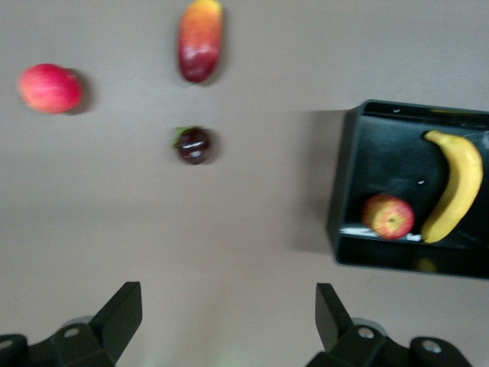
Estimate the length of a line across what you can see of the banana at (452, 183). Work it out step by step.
Physical size ≈ 15.8 cm
Opposite edges: (451, 231), (454, 135)
Size in pixels = √((454 - 451)² + (231 - 135)²) = 96 px
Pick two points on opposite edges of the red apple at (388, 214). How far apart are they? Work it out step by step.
Physical size ≈ 6.6 cm
Opposite edges: (376, 231), (401, 198)
Size in pixels = √((401 - 376)² + (231 - 198)²) = 41 px
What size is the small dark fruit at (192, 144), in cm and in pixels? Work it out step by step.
Physical size ≈ 6.0 cm
Opposite edges: (192, 126), (192, 164)
Size in pixels = 164 - 126 = 38 px
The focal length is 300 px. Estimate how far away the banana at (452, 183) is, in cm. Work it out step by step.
Depth = focal length · physical size / size in pixels = 300 · 15.8 / 96 = 49.4 cm
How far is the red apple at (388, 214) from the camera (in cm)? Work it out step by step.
Depth = focal length · physical size / size in pixels = 300 · 6.6 / 41 = 48.3 cm
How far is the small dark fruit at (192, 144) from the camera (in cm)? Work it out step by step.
Depth = focal length · physical size / size in pixels = 300 · 6.0 / 38 = 47.4 cm
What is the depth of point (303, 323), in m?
0.59
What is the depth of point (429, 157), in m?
0.50
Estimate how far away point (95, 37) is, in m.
0.48
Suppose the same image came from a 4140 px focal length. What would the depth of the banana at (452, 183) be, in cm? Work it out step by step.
Depth = focal length · physical size / size in pixels = 4140 · 15.8 / 96 = 681.4 cm
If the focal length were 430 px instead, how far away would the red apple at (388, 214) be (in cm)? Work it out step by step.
Depth = focal length · physical size / size in pixels = 430 · 6.6 / 41 = 69.2 cm
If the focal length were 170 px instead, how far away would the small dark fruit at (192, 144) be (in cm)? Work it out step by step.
Depth = focal length · physical size / size in pixels = 170 · 6.0 / 38 = 26.8 cm
